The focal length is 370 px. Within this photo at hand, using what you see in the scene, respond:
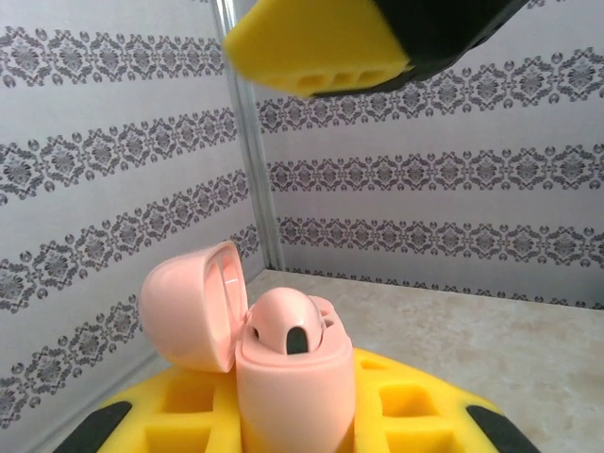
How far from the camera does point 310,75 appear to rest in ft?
0.420

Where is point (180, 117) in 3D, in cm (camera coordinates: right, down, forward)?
(-21.3, -20.8, 68.7)

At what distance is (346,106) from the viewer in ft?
2.318

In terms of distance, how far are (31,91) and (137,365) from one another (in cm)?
43.8

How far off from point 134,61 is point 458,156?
0.566 metres

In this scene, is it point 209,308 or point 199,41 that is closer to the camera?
point 209,308

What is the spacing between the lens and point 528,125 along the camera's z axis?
22.47 inches

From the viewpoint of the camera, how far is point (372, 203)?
757mm

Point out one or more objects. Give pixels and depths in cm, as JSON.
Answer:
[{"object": "case", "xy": [294, 387], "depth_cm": 5.4}]

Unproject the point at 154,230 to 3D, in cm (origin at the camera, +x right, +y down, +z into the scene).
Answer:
(-24.8, 0.2, 65.0)

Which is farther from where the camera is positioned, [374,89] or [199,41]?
[199,41]

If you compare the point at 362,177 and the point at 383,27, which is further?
the point at 362,177

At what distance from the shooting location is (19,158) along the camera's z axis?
47.1 centimetres

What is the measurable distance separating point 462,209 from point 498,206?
58mm

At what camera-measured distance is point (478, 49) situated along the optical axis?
569 millimetres

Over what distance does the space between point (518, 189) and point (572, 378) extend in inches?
11.81

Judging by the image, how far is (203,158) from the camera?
74.1 centimetres

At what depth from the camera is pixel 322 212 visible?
32.51 inches
